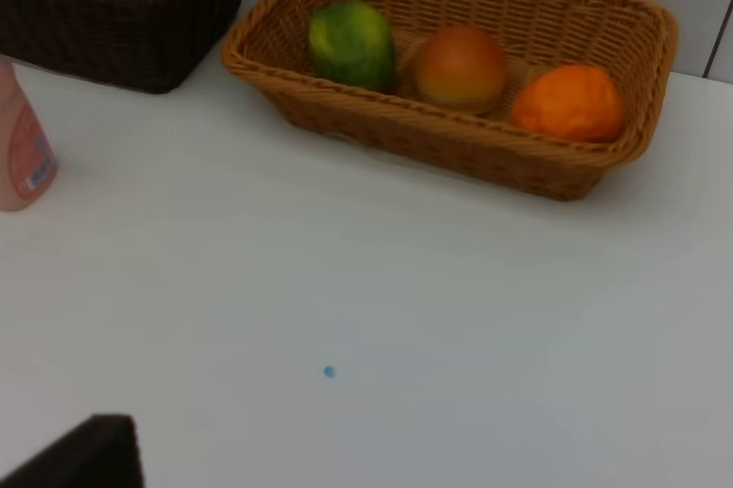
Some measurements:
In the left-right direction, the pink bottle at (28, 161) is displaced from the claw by 23 cm to the left.
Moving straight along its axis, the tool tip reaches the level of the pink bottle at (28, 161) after 38 cm.
